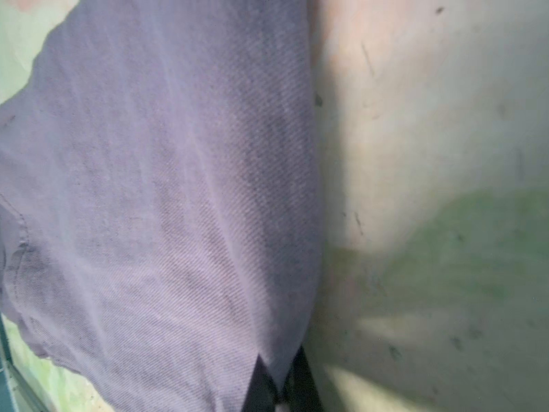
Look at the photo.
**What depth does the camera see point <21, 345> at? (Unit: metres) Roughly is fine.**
0.40

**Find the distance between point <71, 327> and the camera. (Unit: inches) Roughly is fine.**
7

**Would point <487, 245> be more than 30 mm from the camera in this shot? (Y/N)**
Y

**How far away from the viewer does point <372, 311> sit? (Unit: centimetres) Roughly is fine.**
8

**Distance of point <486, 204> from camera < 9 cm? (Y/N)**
Y

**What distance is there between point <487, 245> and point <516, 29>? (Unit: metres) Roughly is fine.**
0.05

